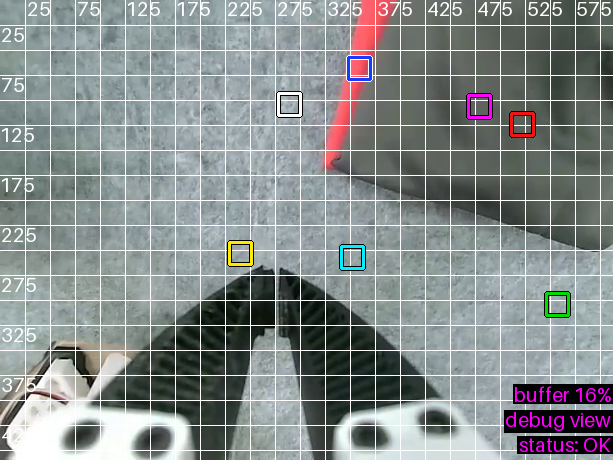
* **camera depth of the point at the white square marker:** 24.5 centimeters.
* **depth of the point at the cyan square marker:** 27.4 centimeters.
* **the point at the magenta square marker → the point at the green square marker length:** 16.3 centimeters.
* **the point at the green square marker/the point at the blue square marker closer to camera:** The point at the blue square marker.
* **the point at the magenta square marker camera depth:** 22.7 centimeters.
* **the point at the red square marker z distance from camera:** 22.8 centimeters.
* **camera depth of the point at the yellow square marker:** 26.2 centimeters.
